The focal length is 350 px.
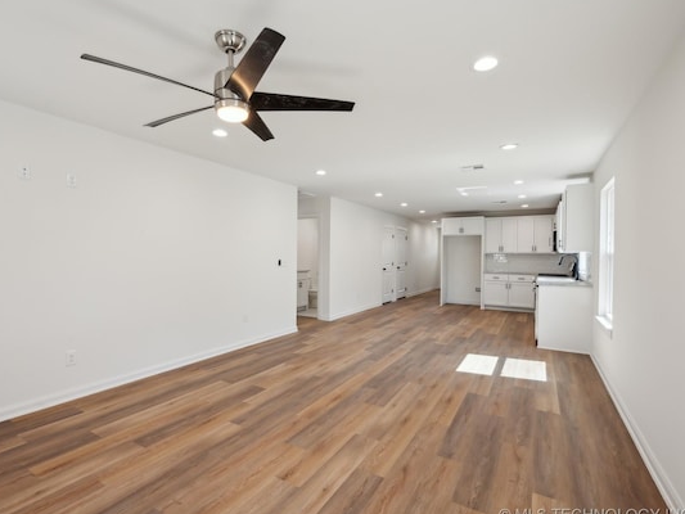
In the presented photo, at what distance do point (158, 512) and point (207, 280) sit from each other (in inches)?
116

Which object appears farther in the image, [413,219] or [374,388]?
[413,219]

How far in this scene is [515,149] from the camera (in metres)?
3.97

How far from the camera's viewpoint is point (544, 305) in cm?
528

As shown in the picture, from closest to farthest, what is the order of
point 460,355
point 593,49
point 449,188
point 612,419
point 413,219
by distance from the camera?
point 593,49 → point 612,419 → point 460,355 → point 449,188 → point 413,219

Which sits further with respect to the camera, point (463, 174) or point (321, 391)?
point (463, 174)

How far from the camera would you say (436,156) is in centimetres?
420

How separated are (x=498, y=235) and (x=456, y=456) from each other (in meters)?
7.60

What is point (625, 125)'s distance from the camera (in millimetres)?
3118

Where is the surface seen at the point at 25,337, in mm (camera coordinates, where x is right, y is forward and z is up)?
(-2658, 2774, -671)

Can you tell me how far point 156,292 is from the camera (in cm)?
381

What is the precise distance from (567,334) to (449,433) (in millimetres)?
3348

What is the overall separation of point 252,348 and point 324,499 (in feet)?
10.5

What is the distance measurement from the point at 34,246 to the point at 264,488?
8.93 feet

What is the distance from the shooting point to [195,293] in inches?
168

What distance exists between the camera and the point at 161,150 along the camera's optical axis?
3.85 m

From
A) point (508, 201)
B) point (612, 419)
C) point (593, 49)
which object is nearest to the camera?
point (593, 49)

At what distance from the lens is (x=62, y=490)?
1.93 metres

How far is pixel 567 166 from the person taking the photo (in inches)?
186

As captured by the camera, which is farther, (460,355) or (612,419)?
(460,355)

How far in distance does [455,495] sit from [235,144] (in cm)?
357

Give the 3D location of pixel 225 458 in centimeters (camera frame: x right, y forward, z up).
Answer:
(-79, 231, -135)

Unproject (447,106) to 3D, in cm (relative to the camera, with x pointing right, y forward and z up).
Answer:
(81, 279, 118)
